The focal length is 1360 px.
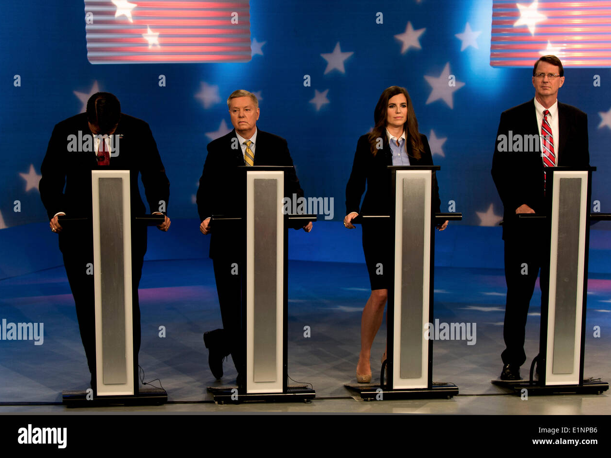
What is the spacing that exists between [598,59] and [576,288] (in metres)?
7.45

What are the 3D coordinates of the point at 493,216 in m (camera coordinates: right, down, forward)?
(2.03, -0.13, 14.62)

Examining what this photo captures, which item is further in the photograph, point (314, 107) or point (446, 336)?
point (314, 107)

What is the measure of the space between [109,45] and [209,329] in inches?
214

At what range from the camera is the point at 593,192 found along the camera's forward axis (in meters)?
14.1

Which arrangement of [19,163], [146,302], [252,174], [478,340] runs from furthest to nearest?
[19,163]
[146,302]
[478,340]
[252,174]

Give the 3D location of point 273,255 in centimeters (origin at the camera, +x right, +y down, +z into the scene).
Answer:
(-15, 12, 641)

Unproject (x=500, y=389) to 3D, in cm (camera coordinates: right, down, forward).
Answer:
(101, 83, 703)

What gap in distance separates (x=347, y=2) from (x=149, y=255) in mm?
3802

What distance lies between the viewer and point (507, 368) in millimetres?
7315

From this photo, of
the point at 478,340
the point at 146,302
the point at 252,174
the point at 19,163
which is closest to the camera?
the point at 252,174

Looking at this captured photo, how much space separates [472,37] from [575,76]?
45.0 inches

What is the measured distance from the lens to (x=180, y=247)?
15.8 m

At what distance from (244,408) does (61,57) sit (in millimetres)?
8512

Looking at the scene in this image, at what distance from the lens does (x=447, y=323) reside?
32.6ft

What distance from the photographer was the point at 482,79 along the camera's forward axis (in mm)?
14310

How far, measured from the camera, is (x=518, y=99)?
1425 cm

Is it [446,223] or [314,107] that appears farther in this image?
[314,107]

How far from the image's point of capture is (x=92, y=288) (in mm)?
6634

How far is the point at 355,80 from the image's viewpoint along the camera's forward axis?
47.6 ft

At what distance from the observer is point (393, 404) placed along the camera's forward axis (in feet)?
21.4

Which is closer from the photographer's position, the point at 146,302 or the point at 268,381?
the point at 268,381

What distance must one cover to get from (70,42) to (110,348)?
330 inches
